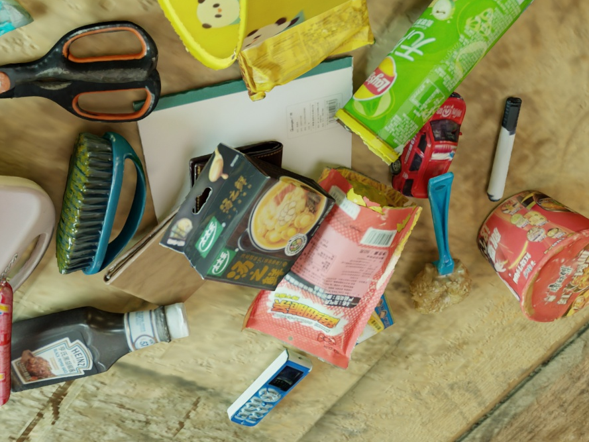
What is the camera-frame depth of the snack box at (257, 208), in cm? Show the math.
Edge pixels: (280, 166), (208, 280)
True span across the line of sight: about 12.5 cm
Span in the image = sqrt((280 - 208)^2 + (280 - 166)^2) = 135 px
Focal length: about 610 px
Depth = focal length * true span / span in the image = 610 * 12.5 / 135 = 56.5 cm
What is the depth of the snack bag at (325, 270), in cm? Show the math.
Edge pixels: (376, 182), (294, 347)
True span across the line of sight: about 19.3 cm
Span in the image = sqrt((376 - 294)^2 + (347 - 182)^2) = 184 px
Depth = focal length * true span / span in the image = 610 * 19.3 / 184 = 64.0 cm
